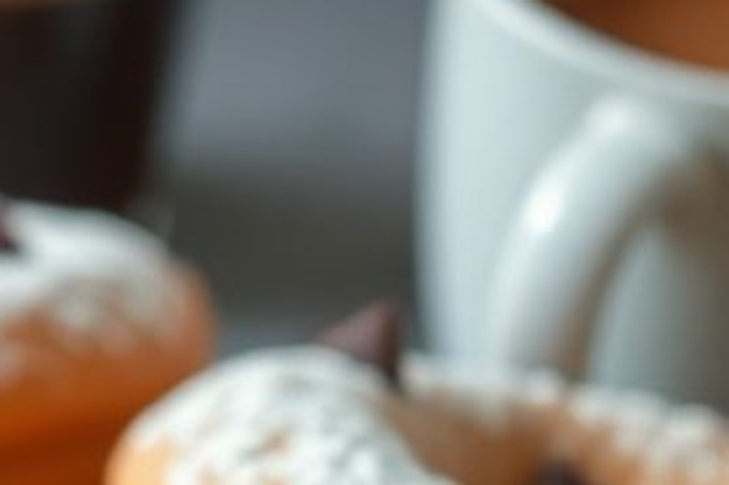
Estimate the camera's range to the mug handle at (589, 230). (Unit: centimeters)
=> Roughly 46.4 cm
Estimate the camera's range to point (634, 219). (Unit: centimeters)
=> Roughly 46.4 cm
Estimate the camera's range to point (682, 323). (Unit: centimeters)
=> Roughly 47.6 cm
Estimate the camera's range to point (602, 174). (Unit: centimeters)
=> Roughly 46.4 cm
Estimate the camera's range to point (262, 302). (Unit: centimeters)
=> Roughly 56.9 cm
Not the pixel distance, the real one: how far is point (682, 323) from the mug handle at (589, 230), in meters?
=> Roughly 0.019 m
